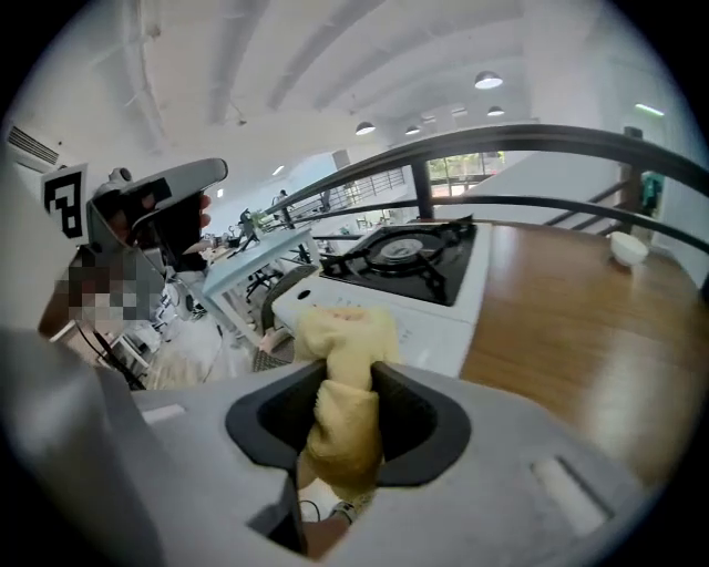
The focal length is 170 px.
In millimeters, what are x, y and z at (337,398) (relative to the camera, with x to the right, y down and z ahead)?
(-8, 66, 80)

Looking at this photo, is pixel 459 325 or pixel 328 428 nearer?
pixel 328 428

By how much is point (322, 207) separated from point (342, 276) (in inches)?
216.02

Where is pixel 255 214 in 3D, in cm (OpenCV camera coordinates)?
(-103.1, -69.6, 159.0)

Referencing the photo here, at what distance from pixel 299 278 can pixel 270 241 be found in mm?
605

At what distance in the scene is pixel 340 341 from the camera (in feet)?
0.32

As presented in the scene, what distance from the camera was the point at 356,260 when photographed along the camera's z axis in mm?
279

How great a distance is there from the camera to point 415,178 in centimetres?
59.0

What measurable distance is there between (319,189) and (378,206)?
1.489ft

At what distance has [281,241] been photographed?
1052 millimetres

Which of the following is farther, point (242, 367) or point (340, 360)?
point (242, 367)

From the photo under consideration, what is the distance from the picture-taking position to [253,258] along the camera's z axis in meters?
0.97

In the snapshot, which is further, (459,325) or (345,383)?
(459,325)

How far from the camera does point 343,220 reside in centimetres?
537.2

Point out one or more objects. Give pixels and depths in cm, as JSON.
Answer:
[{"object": "yellow cloth", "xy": [342, 364], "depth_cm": 9.0}]

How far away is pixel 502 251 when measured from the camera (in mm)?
293

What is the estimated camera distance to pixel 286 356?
2.229ft

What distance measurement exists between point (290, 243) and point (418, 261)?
102.6cm
